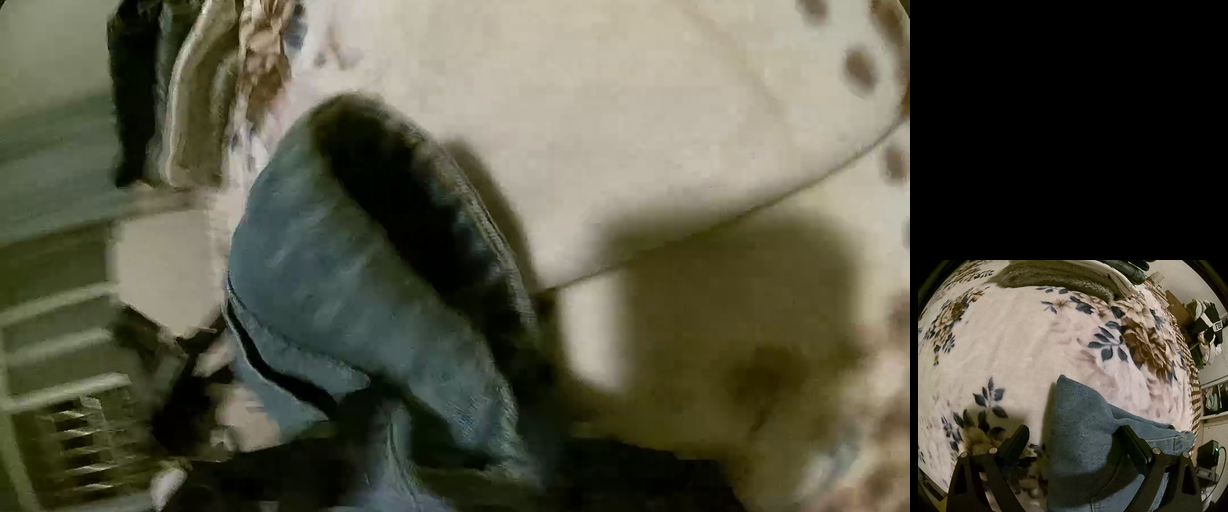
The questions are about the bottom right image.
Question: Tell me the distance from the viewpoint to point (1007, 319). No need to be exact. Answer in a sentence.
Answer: The distance from the camera to point (1007, 319) is 0.16 m.

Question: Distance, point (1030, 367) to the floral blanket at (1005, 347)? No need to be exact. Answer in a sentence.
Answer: The Euclidean distance from point (1030, 367) to the floral blanket at (1005, 347) measures 0.06 m.

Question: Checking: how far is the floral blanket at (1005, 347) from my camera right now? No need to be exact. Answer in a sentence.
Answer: Relative to the camera, the floral blanket at (1005, 347) sits at a depth of 0.15 m.

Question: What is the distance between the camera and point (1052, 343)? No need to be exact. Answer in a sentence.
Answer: The camera sees point (1052, 343) at a depth of 0.18 m.

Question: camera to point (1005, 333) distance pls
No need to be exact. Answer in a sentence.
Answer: Point (1005, 333) has a depth from the camera of 0.16 m.

